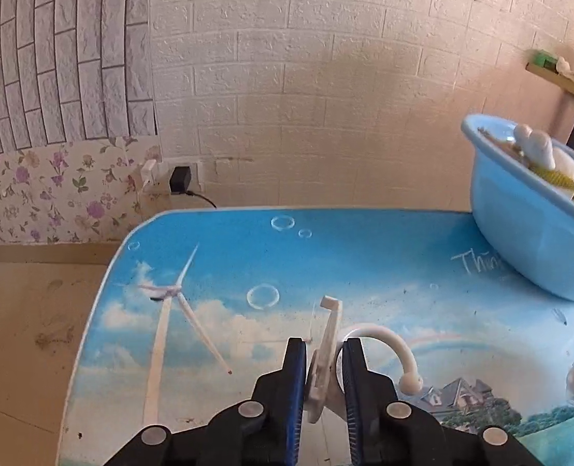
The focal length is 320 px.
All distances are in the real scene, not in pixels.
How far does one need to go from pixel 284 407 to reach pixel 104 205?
947 mm

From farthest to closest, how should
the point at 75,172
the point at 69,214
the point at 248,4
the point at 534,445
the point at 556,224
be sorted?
1. the point at 69,214
2. the point at 75,172
3. the point at 248,4
4. the point at 556,224
5. the point at 534,445

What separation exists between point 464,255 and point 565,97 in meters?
0.809

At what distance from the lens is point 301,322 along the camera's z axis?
189mm

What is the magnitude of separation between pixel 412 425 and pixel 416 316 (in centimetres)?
14.1

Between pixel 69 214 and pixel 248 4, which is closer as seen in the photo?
pixel 248 4

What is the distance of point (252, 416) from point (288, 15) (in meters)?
0.688

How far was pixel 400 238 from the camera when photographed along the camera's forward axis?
0.848 feet

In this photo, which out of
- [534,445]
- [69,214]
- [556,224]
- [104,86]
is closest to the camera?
[534,445]

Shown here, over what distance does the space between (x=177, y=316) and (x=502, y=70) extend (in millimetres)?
836

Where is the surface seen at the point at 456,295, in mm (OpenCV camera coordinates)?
(124, 45, 207)

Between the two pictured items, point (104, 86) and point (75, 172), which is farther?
point (75, 172)

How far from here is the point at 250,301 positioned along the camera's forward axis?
0.202m

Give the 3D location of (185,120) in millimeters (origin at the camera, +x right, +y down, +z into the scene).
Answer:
(-243, -267, 694)

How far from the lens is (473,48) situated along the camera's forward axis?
552 mm

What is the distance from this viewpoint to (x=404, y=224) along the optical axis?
27.5 cm

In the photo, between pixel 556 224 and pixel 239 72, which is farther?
pixel 239 72

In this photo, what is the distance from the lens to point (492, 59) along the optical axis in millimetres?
559

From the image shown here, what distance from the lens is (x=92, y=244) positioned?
3.037 ft

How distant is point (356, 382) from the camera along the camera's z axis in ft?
0.276

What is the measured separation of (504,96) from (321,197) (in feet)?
1.844

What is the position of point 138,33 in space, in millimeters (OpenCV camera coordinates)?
(-340, -448, 549)

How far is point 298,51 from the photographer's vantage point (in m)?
0.597
